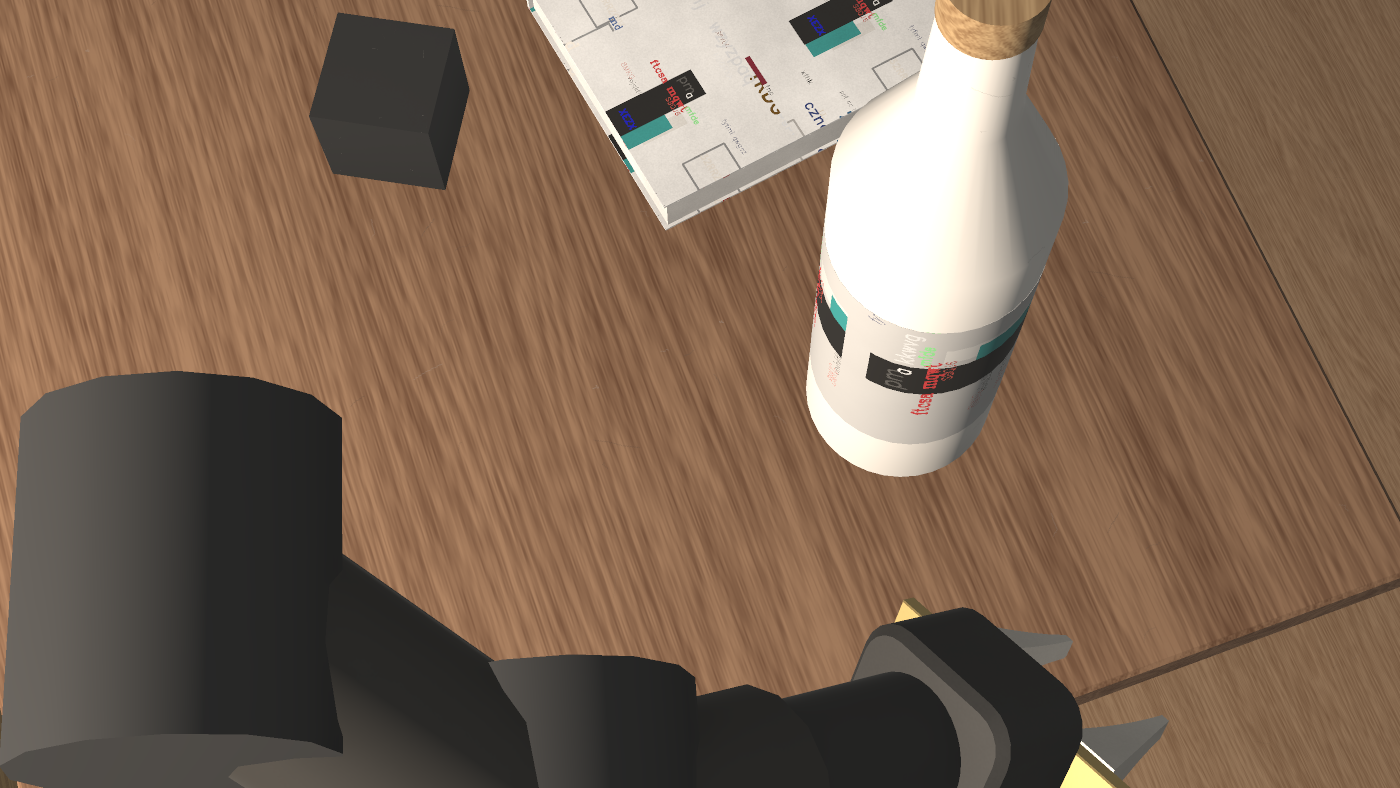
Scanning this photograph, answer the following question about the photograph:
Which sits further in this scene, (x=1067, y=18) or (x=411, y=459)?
(x=1067, y=18)

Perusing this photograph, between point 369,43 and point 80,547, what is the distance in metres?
0.407

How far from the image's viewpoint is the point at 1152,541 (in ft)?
2.438

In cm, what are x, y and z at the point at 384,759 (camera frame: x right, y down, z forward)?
(-7.3, 8.4, 42.9)

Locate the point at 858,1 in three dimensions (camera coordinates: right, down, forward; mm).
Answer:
(69, -171, 809)

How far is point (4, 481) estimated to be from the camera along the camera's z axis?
2.487ft

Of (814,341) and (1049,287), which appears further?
(1049,287)

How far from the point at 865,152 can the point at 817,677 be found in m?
0.240

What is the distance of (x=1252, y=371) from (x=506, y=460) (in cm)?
31.0

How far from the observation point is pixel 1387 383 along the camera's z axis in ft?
5.667

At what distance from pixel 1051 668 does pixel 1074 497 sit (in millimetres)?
71

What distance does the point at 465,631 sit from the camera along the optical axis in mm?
733

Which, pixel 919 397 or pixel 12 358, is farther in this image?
pixel 12 358

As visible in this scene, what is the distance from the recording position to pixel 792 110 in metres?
0.790

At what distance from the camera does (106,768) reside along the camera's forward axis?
16.52 inches

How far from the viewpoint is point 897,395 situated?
2.201ft

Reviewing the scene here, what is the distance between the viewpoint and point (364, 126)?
2.493 feet
